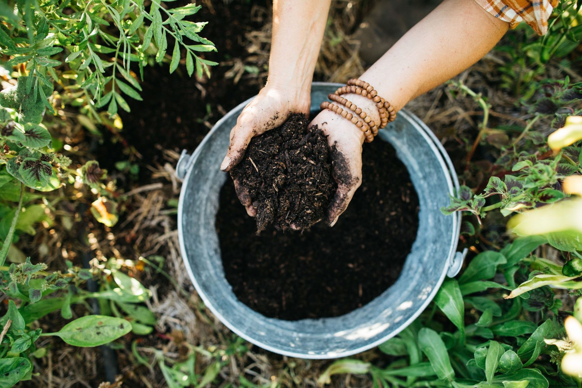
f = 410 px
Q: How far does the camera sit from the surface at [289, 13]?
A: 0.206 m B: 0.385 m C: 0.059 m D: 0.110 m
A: B
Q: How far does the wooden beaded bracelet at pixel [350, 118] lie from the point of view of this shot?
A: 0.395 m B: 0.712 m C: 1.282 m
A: A
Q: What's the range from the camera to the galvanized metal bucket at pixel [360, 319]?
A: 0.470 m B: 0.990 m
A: A
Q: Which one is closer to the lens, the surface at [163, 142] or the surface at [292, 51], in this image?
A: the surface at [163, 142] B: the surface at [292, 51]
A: B
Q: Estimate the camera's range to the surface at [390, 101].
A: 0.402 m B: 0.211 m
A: A
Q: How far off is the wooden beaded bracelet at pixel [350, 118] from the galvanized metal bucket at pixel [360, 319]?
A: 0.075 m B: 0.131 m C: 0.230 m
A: C
